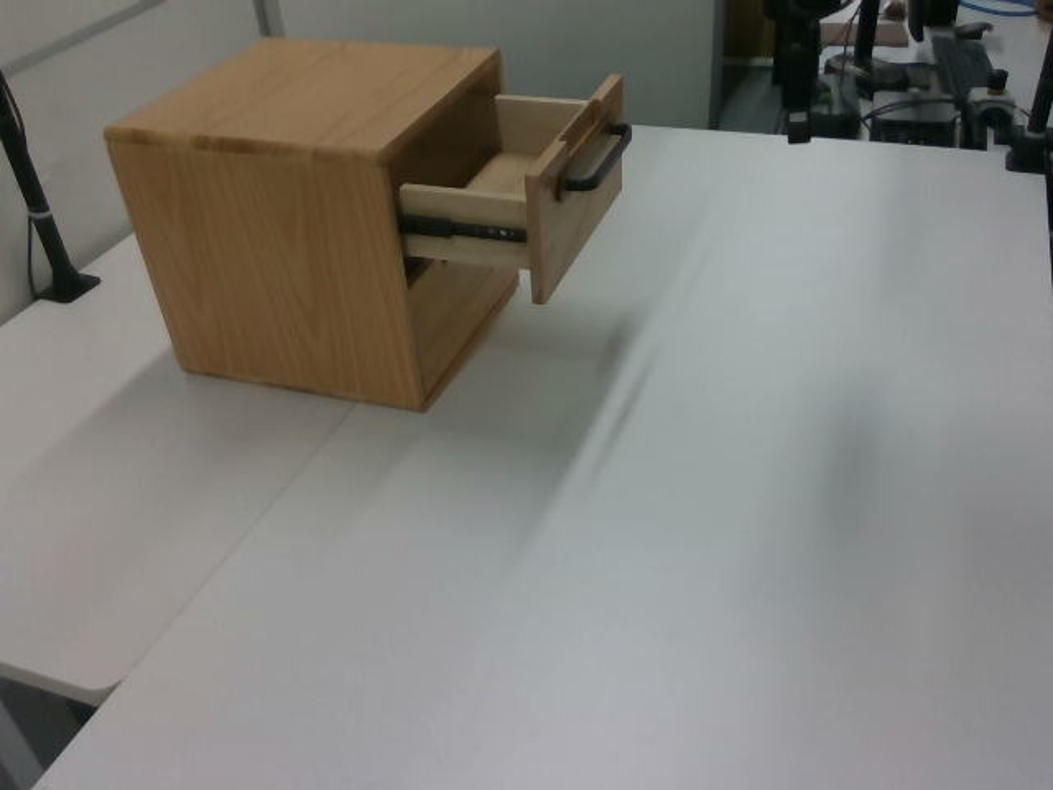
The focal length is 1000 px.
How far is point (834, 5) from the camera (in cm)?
93.0
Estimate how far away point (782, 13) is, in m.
0.931
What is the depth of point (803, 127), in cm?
97.1
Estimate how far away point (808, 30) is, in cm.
93.6
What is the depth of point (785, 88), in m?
0.936
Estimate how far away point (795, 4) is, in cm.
92.0
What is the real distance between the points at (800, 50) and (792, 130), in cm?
8.4
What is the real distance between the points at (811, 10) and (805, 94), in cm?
7.5
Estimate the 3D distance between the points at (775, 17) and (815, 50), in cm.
5.1
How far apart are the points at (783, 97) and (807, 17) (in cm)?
7.4
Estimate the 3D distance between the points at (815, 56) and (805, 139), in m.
0.076
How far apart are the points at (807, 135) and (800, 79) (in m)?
0.069
